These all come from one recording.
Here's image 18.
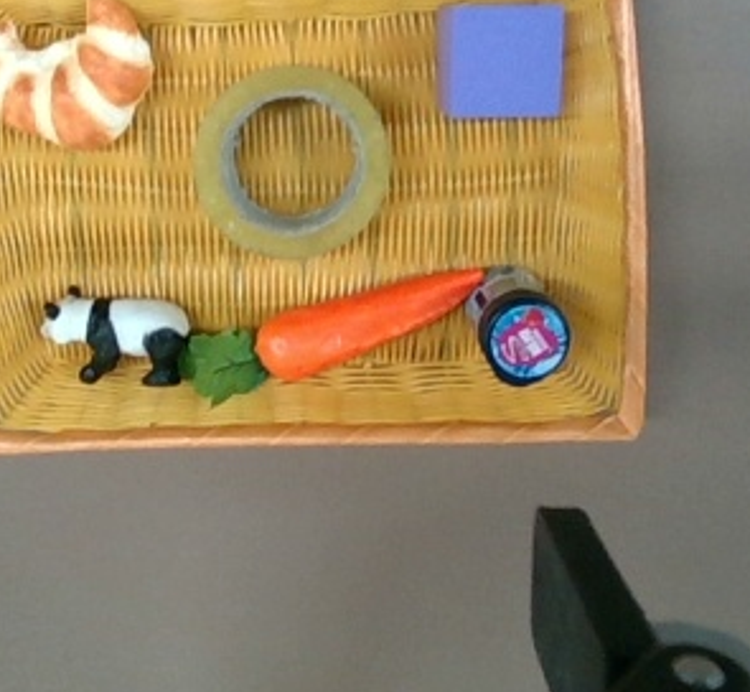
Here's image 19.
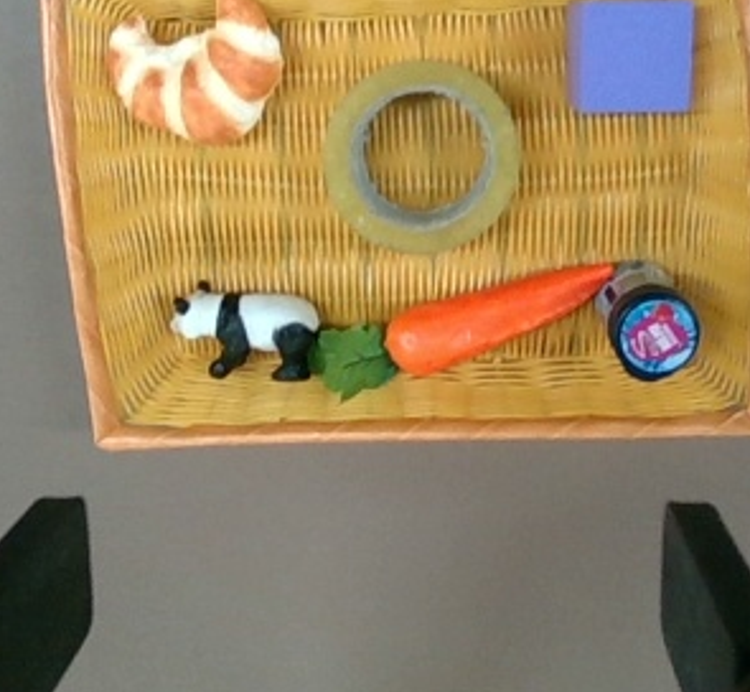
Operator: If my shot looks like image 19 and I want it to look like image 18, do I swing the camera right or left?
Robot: right
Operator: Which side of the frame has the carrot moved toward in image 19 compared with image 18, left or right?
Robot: right
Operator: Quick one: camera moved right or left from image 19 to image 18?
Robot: right
